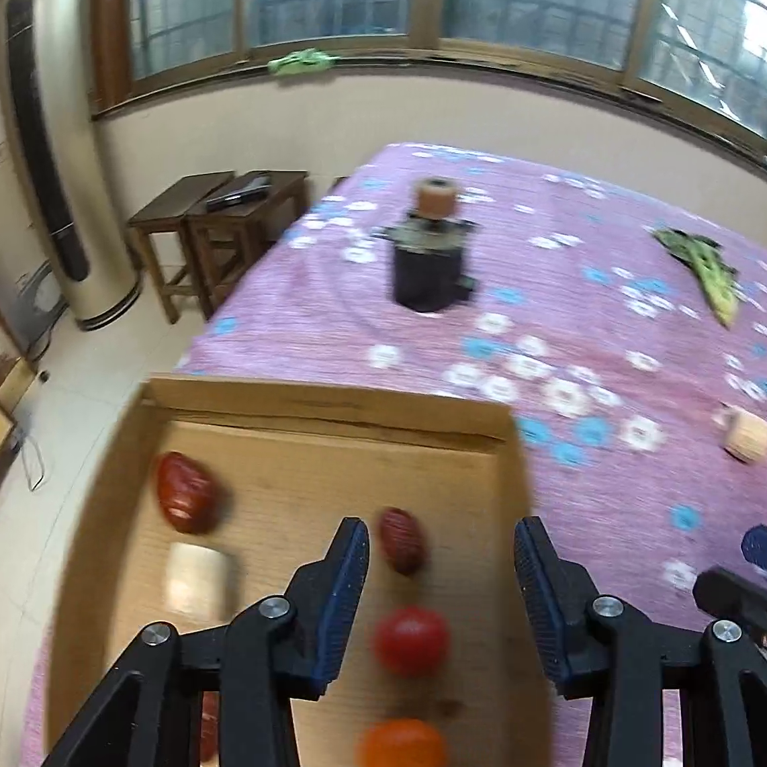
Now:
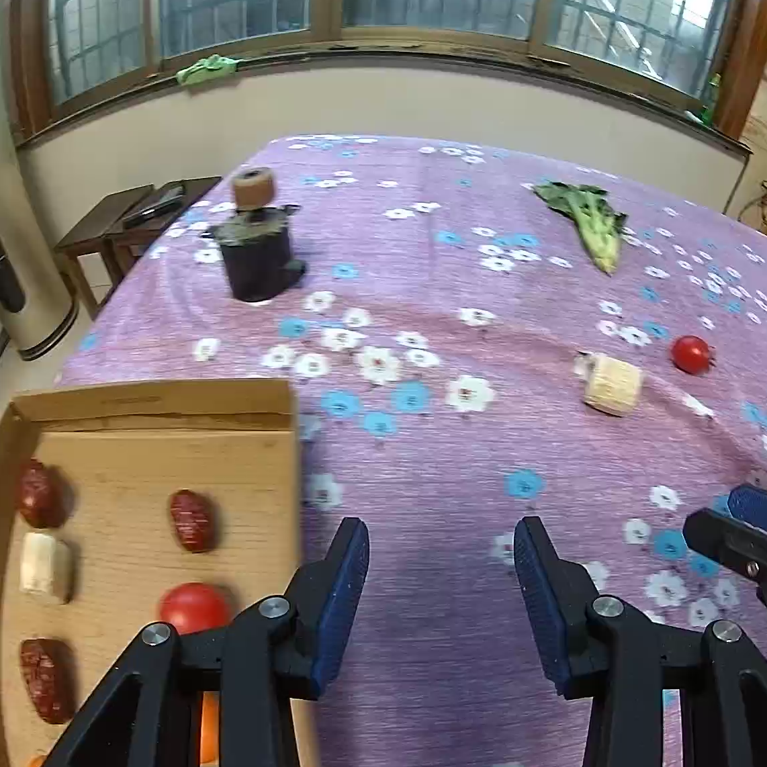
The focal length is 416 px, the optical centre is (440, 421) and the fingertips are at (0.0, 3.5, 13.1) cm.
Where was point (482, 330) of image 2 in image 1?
[646, 374]
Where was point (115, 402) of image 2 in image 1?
[300, 403]
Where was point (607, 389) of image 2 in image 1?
[748, 440]
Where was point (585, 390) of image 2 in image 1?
[727, 438]
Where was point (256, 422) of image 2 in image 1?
[459, 442]
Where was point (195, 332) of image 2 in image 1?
[366, 335]
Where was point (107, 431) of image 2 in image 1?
[269, 431]
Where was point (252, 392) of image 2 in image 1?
[470, 413]
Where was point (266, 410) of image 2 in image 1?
[477, 432]
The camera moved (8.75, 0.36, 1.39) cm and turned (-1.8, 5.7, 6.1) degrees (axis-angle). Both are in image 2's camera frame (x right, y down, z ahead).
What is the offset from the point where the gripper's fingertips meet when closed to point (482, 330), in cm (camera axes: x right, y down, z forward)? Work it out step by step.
Match in image 1: (646, 374)
Lens distortion: too large to triangulate
Estimated depth ≈ 26.4 cm
Right of the camera = (x − centre x) × depth ÷ focal length = (482 − 440) × 26.4 ÷ 416 = 2.7 cm
Down from the camera = (y − centre y) × depth ÷ focal length = (330 − 421) × 26.4 ÷ 416 = -5.8 cm
Offset = (right, down, depth) − fingertips = (2.7, -5.8, 26.4) − (0.0, 3.5, 13.1) = (2.7, -9.3, 13.3) cm
Would the fingertips close on that exact spot? no
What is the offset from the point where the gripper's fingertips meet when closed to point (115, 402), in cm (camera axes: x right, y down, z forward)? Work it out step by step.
Match in image 1: (300, 403)
Lens distortion: too large to triangulate
Estimated depth ≈ 17.7 cm
Right of the camera ≈ -17.9 cm
Down from the camera ≈ -1.0 cm
Offset = (right, down, depth) − fingertips = (-17.9, -1.0, 17.7) − (0.0, 3.5, 13.1) = (-17.9, -4.5, 4.6) cm
Would the fingertips close on that exact spot? no
